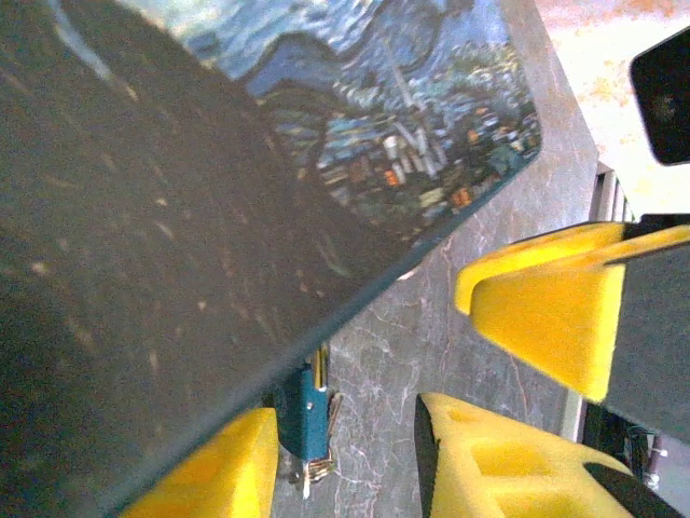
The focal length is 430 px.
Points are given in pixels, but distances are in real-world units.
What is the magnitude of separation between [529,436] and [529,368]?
0.683 ft

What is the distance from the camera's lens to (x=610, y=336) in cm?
10.1

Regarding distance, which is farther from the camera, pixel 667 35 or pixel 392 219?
pixel 667 35

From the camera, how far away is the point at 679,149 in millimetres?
146

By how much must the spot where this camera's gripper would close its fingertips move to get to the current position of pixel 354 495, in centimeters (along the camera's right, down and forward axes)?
(0.4, 4.6, 5.1)

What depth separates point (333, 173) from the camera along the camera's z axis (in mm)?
60

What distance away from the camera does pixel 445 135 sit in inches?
3.32

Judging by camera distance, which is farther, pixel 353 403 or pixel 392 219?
pixel 353 403

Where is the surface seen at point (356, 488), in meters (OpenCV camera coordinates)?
(0.006, 0.079, 0.147)

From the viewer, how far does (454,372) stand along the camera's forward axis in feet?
0.662

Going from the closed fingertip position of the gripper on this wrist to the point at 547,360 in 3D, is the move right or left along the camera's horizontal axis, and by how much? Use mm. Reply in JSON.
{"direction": "right", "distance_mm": 53}

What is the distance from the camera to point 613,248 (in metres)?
0.121

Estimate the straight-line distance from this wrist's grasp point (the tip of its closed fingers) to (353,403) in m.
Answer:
0.062

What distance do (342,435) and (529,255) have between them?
0.090 metres

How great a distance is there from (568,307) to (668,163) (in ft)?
0.293

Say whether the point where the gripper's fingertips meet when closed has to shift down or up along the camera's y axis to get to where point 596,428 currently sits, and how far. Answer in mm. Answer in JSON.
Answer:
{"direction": "down", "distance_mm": 89}

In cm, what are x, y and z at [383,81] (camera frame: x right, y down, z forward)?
(0.7, -3.1, 7.2)

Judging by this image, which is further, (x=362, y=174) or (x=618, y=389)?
(x=618, y=389)

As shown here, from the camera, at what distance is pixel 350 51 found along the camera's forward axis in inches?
2.66

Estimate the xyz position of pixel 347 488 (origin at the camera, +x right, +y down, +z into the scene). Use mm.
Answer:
(3, 78, 144)

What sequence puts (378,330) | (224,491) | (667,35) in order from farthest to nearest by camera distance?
(667,35)
(378,330)
(224,491)

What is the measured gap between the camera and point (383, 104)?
7.1cm

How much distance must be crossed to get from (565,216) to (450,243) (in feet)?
0.663

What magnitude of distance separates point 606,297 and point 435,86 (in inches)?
2.53

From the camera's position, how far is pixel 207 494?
5.8 centimetres

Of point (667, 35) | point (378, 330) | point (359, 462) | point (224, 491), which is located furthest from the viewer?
point (667, 35)

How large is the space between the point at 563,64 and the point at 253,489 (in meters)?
0.583
